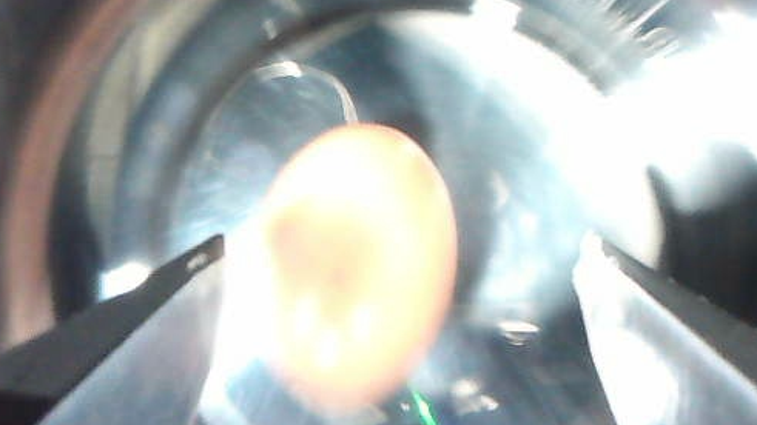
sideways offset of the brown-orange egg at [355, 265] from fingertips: Left 0.4 inches.
